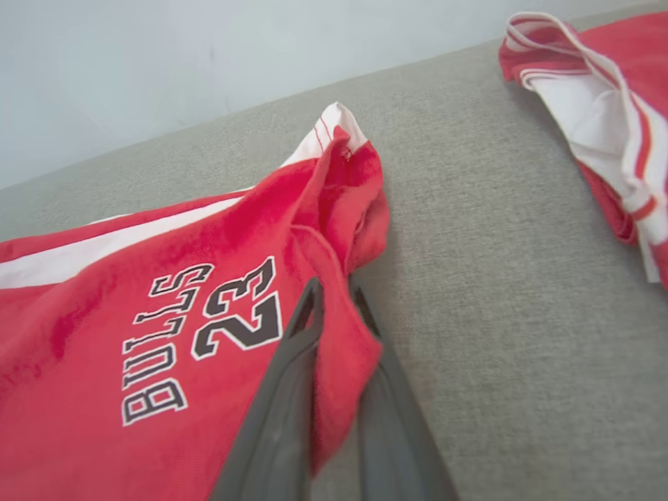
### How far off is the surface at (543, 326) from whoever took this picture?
4.8 in

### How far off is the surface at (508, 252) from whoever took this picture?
5.6 in

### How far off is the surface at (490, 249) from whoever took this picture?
5.8 in

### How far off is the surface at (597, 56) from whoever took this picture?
5.8 in

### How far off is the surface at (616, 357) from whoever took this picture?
4.3 in

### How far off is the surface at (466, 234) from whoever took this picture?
6.1 in

